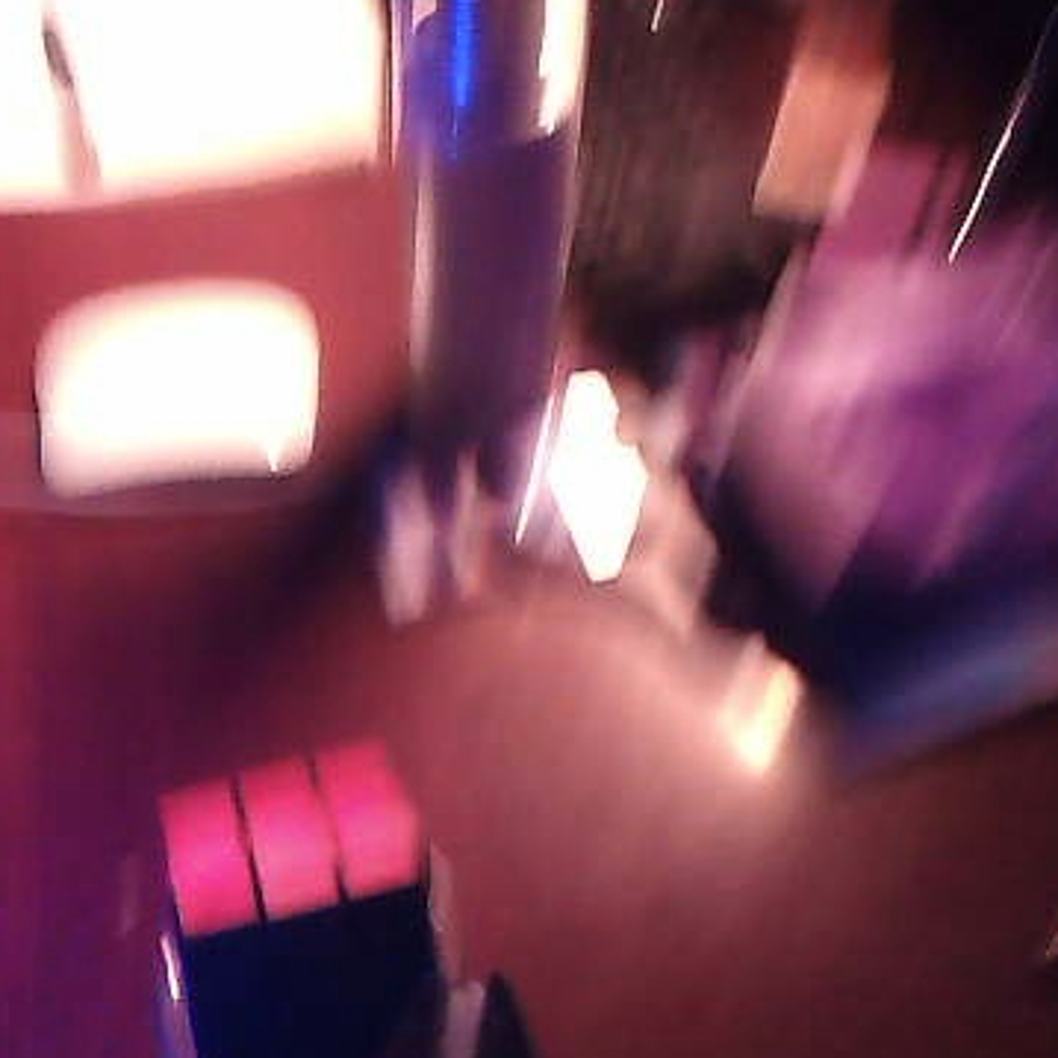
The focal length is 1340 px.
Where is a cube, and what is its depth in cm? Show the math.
Location: (296, 941)
Edge pixels: (160, 962), (432, 928)
Apparent span = √((432 − 160)² + (962 − 928)²) = 274 px
Actual span ≈ 6.3 cm
Distance from the camera = focal length × actual span / apparent span = 1340 × 6.3 / 274 = 30.8 cm
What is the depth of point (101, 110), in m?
0.736
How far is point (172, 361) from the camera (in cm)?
61.6
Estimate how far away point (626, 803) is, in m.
0.502
